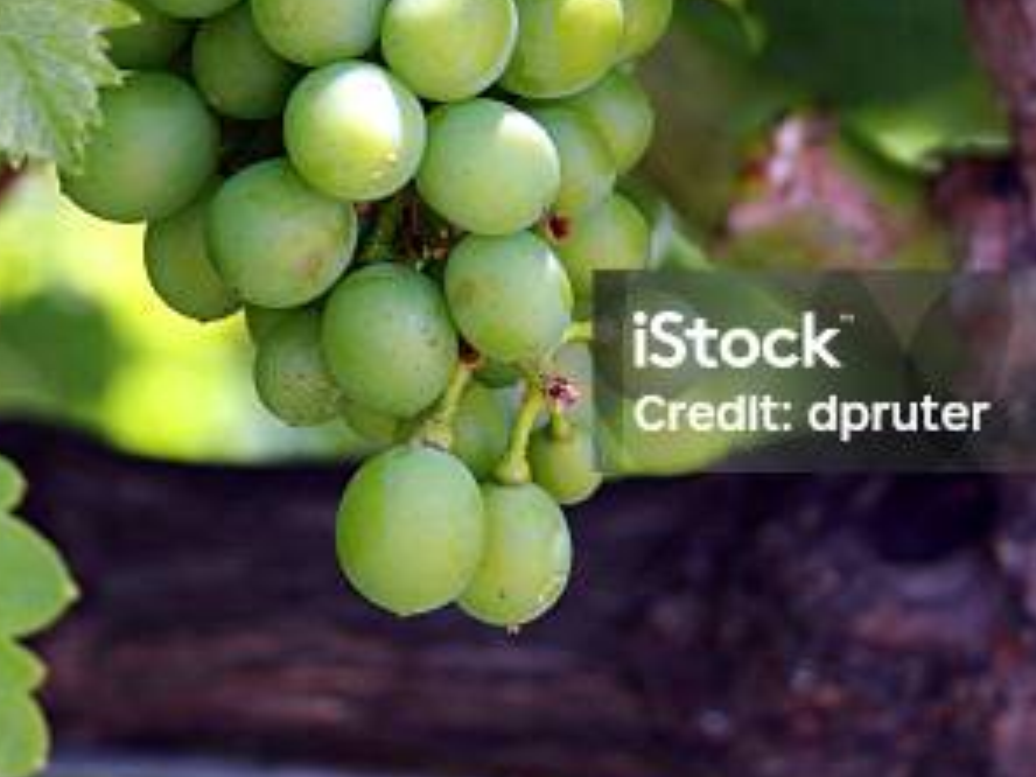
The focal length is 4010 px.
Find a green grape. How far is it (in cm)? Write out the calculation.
Position in the image: (411, 530)
Edge pixels: (397, 614), (421, 446)
Span in the image = √((421 − 397)² + (614 − 446)²) = 170 px
Actual span ≈ 1.4 cm
Depth = focal length × actual span ÷ span in the image = 4010 × 1.4 ÷ 170 = 33.0 cm
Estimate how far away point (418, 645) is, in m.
0.47
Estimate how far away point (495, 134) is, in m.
0.33
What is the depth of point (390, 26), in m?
0.33
